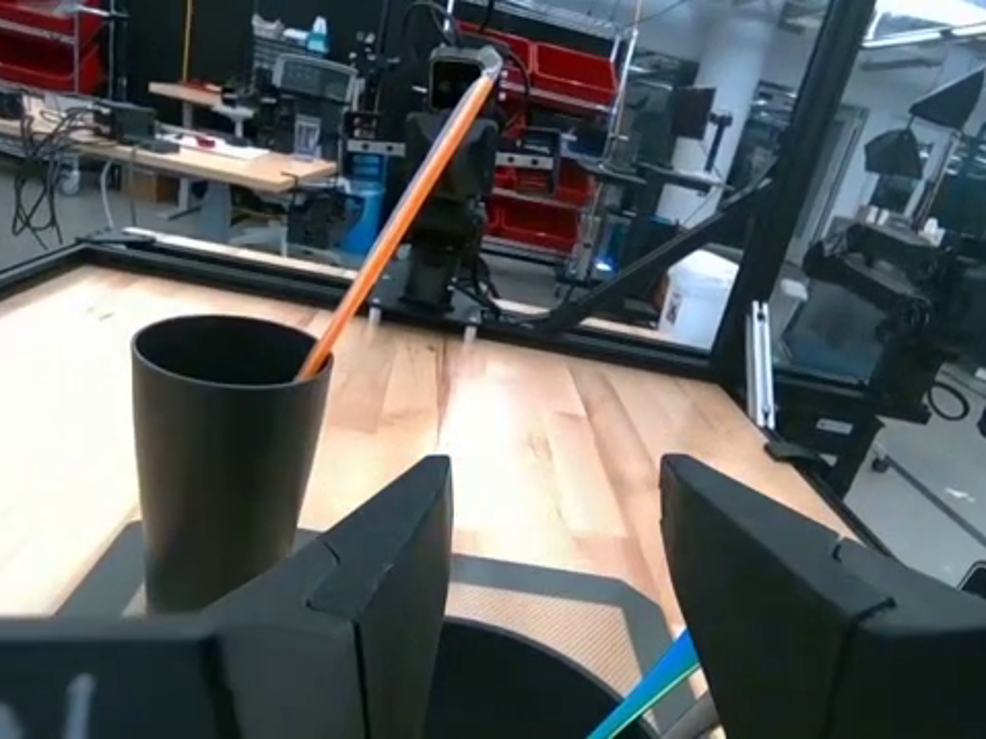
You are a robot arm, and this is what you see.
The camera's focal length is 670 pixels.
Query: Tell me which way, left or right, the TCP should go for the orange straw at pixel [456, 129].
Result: Easy: left.
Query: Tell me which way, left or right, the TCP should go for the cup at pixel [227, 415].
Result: Easy: left.
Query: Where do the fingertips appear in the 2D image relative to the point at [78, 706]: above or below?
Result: The fingertips appear above the point at [78, 706] in the 2D image.
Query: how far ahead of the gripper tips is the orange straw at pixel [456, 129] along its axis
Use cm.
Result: 19.4 cm forward.
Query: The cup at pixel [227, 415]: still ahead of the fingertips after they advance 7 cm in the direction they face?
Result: Yes.
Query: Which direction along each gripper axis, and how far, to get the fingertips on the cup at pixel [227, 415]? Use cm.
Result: It's 11.0 cm left, 4.2 cm down and 12.7 cm forward in the gripper's frame.
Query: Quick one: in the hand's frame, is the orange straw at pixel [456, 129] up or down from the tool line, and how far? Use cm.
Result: Shift 5.7 cm up.
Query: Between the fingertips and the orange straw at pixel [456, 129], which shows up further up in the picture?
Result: In the picture, the orange straw at pixel [456, 129] appears further up.
